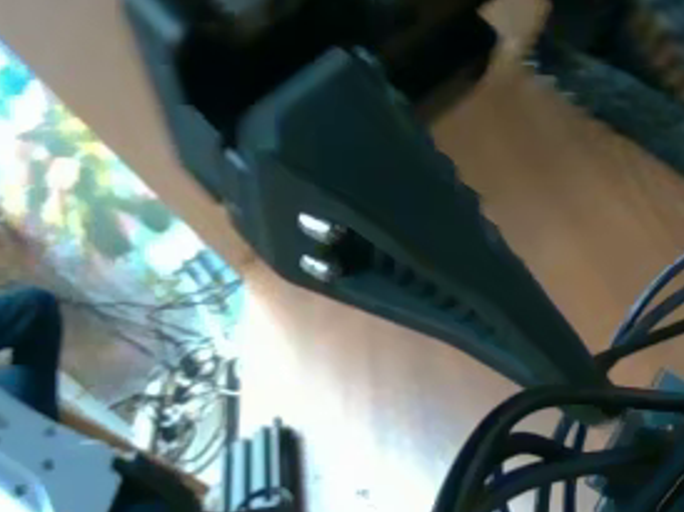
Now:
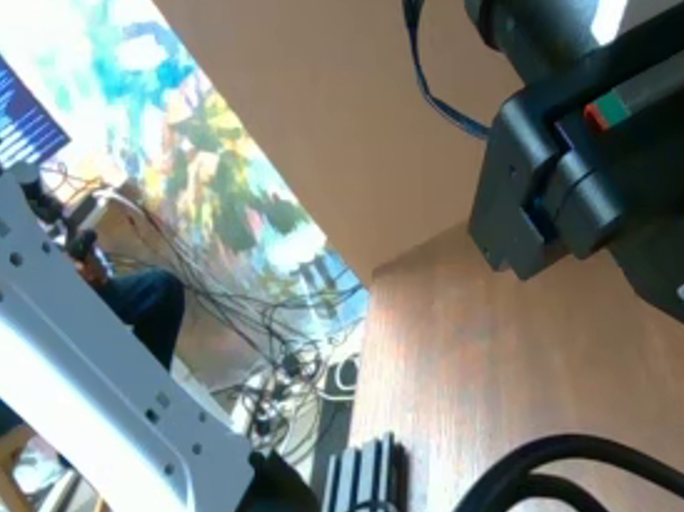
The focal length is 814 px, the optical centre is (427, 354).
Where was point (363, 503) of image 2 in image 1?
[257, 492]
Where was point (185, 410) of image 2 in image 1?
[29, 428]
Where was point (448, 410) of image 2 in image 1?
[333, 387]
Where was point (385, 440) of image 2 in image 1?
[273, 426]
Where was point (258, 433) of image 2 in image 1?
[164, 440]
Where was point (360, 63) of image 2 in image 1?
hidden
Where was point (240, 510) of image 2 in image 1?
out of view
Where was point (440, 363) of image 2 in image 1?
[321, 341]
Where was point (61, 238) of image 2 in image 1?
out of view
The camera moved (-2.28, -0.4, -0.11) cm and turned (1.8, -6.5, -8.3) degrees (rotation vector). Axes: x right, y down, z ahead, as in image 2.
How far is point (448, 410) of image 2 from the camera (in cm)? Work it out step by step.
In image 1: (333, 387)
Lens distortion: small
Corrected for the turn = (333, 387) rotated by (-1.8, 6.5, 8.3) degrees = (420, 405)
Shift in x = 420 − 448 = -28 px
Pixels from centre = 420 − 427 = -7 px
Depth = (focal length × move right − pixels from centre × move ahead) ÷ shift = (814 × (-2.28) − (-7) × (-0.11)) ÷ (-28) = (-1855.92 − 0.77) ÷ (-28) = -1856.69 ÷ (-28) = 66.3 cm
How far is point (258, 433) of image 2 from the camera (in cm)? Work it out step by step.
In image 1: (164, 440)
Lens distortion: small
Corrected for the turn = (164, 440) rotated by (-1.8, 6.5, 8.3) degrees = (251, 432)
Shift in x = 251 − 258 = -7 px, too small to triangulate
Depth ≈ 256.7 cm
